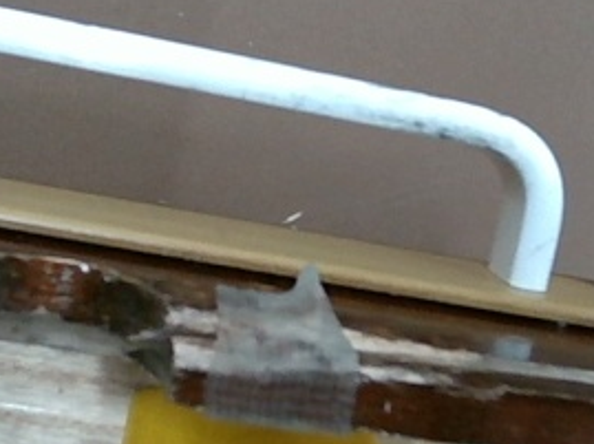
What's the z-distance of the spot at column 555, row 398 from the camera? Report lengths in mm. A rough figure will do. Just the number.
113

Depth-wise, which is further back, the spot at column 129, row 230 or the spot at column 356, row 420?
spot at column 129, row 230

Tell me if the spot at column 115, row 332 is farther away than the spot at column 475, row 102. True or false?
false

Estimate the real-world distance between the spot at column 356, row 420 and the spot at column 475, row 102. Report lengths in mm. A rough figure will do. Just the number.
210

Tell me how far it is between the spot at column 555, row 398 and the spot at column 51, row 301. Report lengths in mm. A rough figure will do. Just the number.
70

